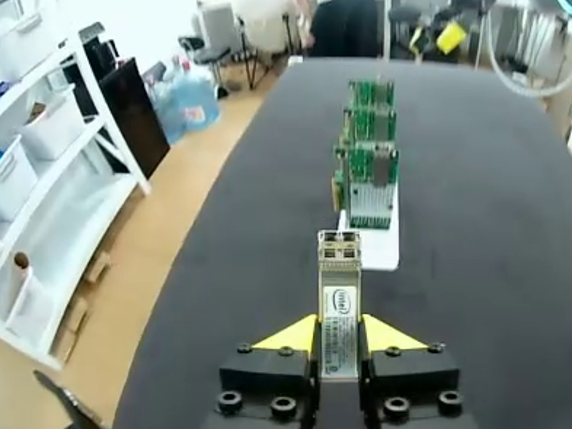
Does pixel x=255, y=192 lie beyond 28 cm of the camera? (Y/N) Y.
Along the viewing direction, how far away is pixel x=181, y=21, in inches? 89.5
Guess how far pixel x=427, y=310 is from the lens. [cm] 31.3
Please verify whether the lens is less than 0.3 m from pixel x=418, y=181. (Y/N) N.
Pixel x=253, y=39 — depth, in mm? 2032
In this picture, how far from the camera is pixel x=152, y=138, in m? 1.786
